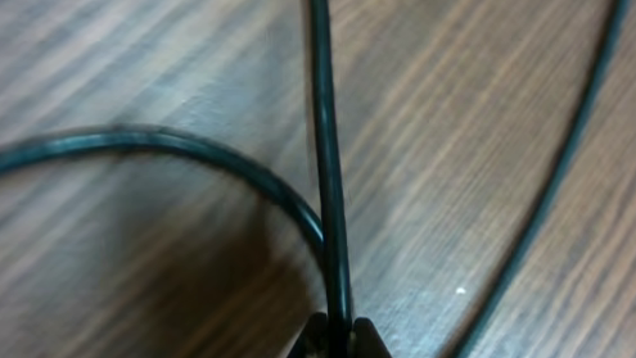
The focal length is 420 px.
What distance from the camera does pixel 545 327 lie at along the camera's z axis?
123mm

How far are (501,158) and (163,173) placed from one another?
0.305 feet

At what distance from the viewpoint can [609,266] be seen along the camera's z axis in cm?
12.7

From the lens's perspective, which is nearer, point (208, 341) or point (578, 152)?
point (208, 341)

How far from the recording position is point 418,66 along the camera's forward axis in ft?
0.38

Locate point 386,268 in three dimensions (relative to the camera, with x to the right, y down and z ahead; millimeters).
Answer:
(19, 25, 113)

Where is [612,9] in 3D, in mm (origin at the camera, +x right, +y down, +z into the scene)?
(94, -54, 128)

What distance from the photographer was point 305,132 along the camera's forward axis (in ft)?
0.36

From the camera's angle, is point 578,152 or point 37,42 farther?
point 578,152

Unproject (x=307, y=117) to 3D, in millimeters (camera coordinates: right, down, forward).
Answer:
(-2, -16, 110)

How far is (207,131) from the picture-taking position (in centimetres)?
10.5

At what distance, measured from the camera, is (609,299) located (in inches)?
5.01

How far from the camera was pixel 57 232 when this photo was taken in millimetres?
99

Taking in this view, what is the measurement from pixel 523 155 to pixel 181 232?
0.10 metres

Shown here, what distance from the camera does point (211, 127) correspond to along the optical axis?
0.10m

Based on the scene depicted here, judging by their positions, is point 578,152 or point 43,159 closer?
point 43,159

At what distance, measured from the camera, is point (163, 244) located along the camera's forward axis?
0.10 meters

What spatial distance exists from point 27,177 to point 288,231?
6.0 cm

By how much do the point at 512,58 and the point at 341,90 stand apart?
0.05 metres

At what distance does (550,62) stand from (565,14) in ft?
0.05

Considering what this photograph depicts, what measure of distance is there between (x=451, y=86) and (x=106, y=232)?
0.10m
